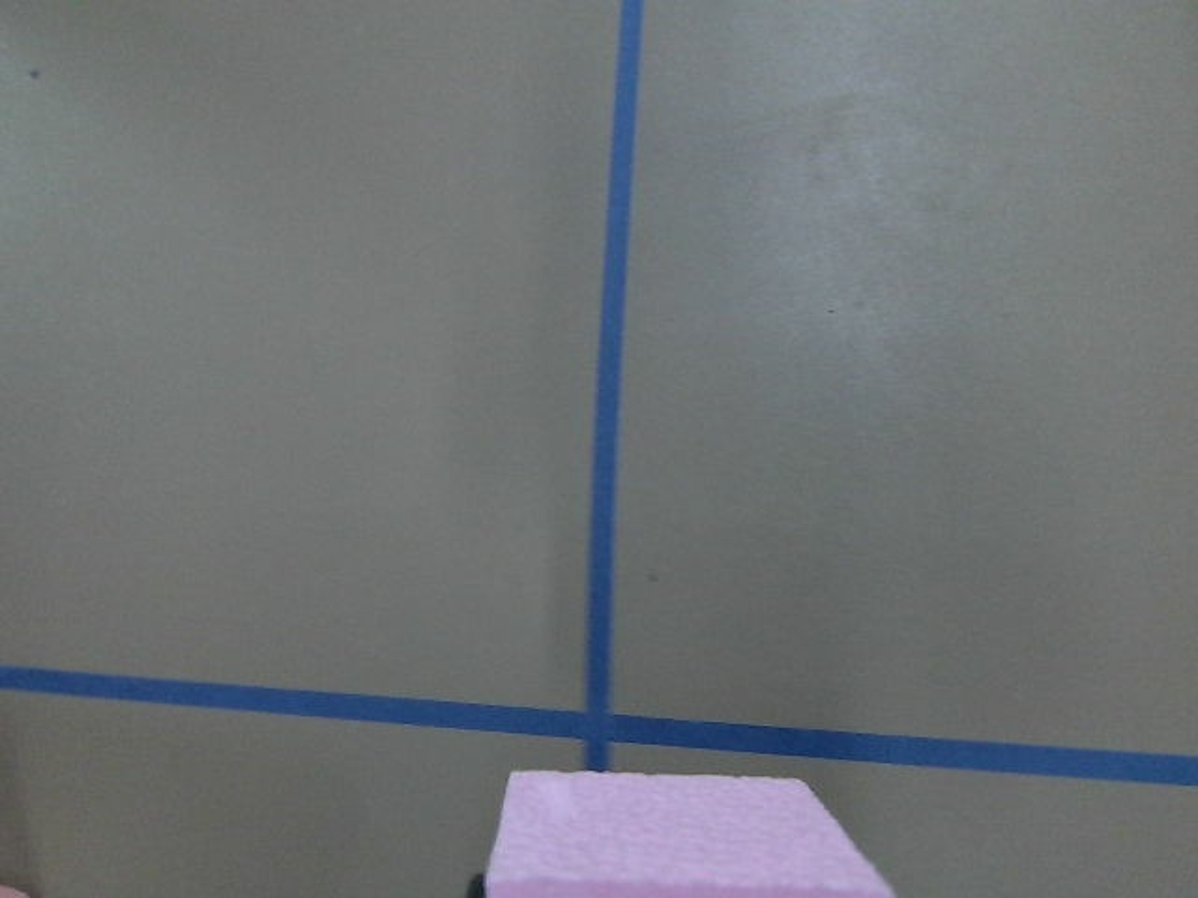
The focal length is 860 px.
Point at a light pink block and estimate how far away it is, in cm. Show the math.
Location: (581, 833)
Opposite edges: (498, 834), (845, 834)
Span in the image = 845 − 498 = 347 px
Physical span ≈ 4.6 cm
Depth = focal length × physical span ÷ span in the image = 860 × 4.6 ÷ 347 = 11.4 cm
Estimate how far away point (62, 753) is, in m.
0.38
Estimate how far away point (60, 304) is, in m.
0.42
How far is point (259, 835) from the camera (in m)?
0.35
